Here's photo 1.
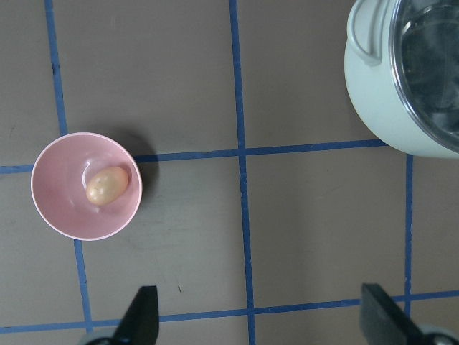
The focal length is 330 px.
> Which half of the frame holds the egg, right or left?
Left
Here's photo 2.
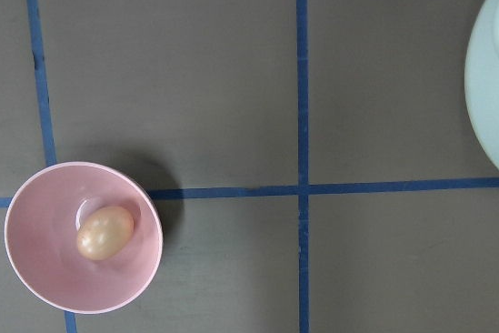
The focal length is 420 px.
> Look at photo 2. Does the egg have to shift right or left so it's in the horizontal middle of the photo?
Right
